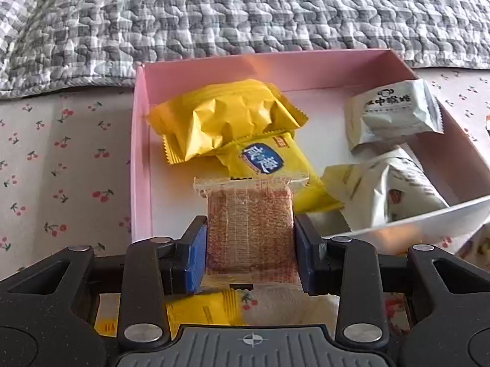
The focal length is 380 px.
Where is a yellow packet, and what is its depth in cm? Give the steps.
Position in the image: (207, 118)
Edge pixels: (217, 84), (233, 140)
Size in pixels = sqrt((233 - 217)^2 + (140 - 84)^2) = 58 px
Actual size ≈ 4.6 cm
Distance from the camera = focal length * actual size / size in pixels = 380 * 4.6 / 58 = 30.1 cm
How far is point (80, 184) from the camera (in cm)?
27.5
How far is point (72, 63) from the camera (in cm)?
34.0
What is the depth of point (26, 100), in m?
0.34
